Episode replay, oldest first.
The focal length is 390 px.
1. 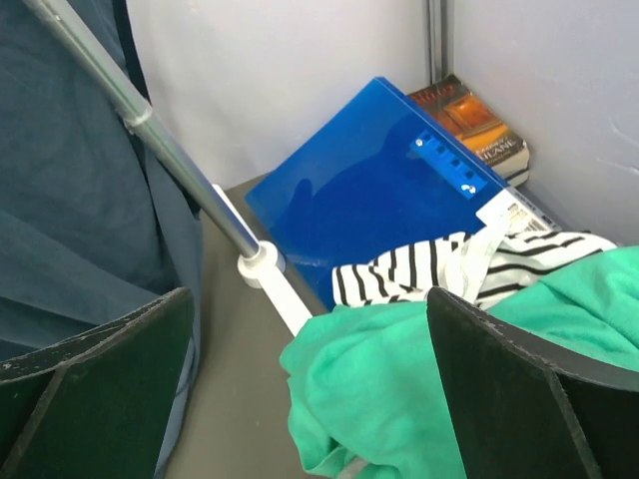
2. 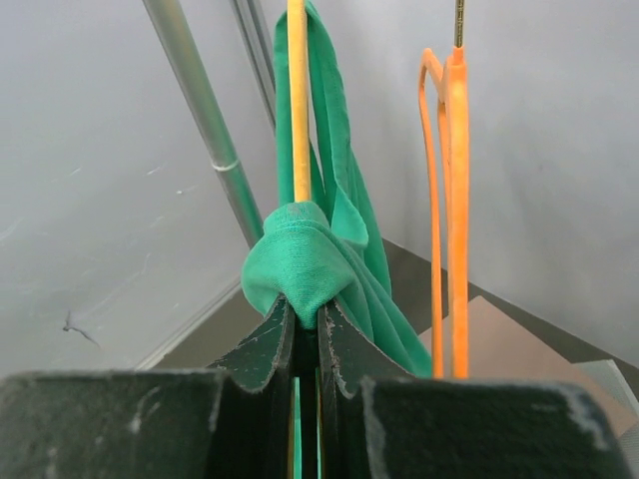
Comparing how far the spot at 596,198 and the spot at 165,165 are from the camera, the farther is the spot at 165,165.
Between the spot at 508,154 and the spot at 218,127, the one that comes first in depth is the spot at 218,127.
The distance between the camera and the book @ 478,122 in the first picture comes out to 49.8 centimeters.
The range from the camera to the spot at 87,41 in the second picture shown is 45.8 centimeters.
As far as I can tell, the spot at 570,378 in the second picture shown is 48.6 centimeters from the camera.
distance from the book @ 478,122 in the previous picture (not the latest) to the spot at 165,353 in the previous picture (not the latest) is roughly 49.3 centimeters
